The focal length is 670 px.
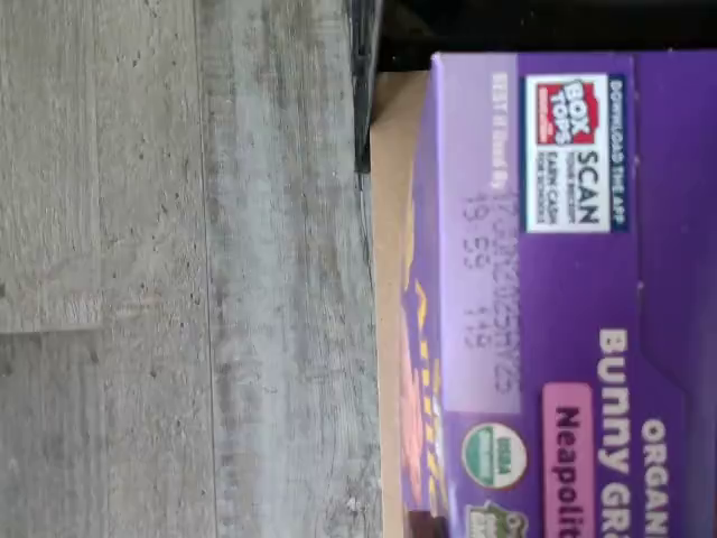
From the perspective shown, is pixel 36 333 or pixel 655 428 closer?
pixel 655 428

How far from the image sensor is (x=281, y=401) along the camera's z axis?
0.374 m

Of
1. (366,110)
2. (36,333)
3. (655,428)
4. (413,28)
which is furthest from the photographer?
(36,333)

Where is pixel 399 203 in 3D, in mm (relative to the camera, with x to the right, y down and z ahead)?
(14, -35, 306)

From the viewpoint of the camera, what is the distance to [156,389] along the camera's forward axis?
370mm

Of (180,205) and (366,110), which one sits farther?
(180,205)

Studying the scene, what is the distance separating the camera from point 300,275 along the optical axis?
0.377m

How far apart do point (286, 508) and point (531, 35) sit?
0.879 feet

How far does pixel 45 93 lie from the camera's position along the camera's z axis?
374mm

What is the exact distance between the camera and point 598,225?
4.37 inches

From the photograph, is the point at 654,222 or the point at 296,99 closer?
the point at 654,222

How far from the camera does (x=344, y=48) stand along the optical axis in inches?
15.17

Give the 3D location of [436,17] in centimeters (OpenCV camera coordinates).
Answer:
(2.5, -9.8, 25.2)

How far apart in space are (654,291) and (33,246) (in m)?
0.347

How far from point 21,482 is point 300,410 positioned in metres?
0.153

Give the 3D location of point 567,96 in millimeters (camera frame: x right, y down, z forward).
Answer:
(33, -30, 112)

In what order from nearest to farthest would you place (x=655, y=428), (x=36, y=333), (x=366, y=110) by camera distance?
(x=655, y=428)
(x=366, y=110)
(x=36, y=333)

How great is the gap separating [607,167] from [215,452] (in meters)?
0.308

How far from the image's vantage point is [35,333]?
0.368 m

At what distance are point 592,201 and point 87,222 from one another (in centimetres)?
32.3

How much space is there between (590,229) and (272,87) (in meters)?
0.301

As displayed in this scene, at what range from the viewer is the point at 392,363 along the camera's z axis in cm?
30.5

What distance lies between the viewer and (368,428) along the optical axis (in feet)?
1.234
